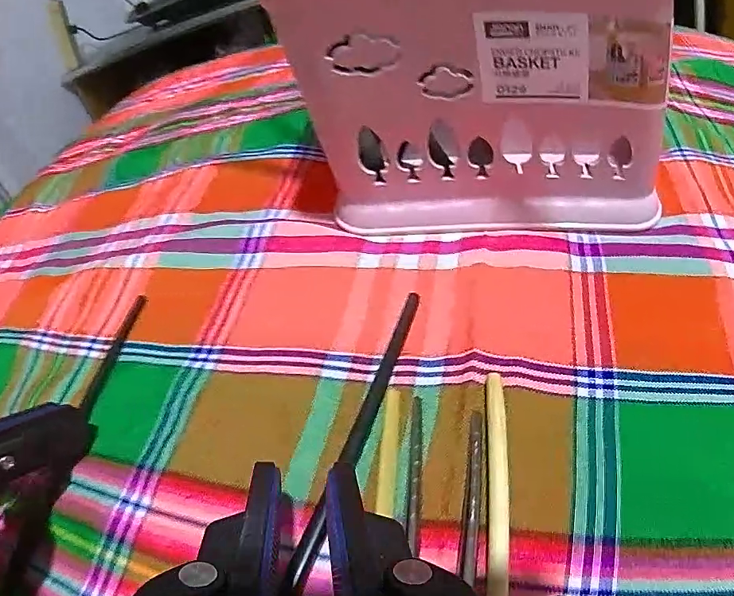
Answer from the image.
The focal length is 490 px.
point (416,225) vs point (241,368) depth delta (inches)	1.3
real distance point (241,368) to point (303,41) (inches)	4.7
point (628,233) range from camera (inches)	6.9
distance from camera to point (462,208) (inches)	7.7
